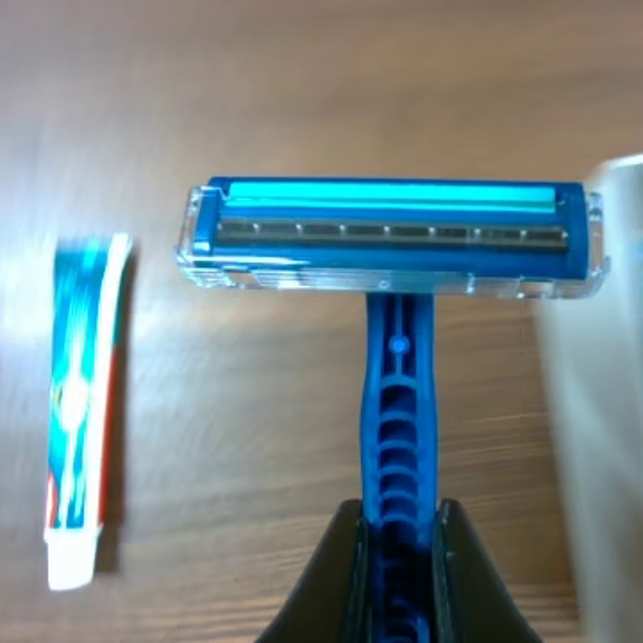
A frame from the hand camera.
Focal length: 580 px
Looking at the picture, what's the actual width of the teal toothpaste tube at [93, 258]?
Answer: 2.4 centimeters
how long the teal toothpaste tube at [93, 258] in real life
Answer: 15.5 centimeters
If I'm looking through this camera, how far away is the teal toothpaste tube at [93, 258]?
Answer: 26.0 centimeters
